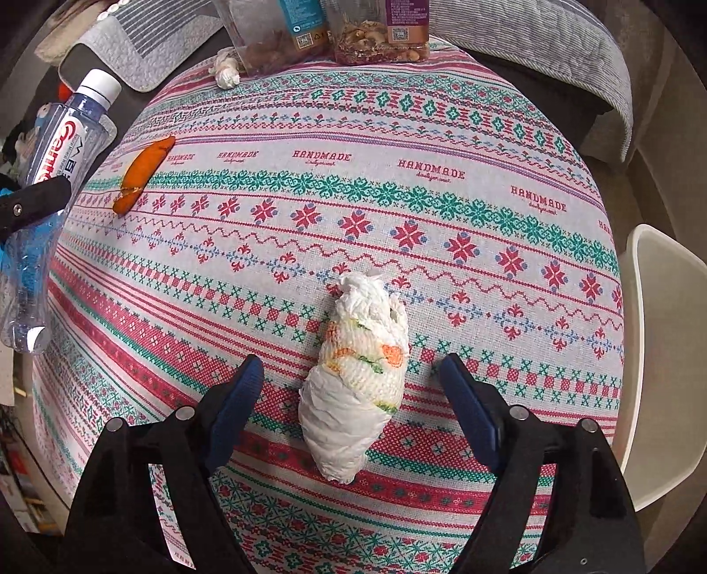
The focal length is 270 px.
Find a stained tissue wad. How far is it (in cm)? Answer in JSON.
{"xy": [352, 391], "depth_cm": 9.1}
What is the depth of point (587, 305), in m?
0.112
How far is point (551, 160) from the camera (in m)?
0.143
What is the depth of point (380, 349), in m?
0.098
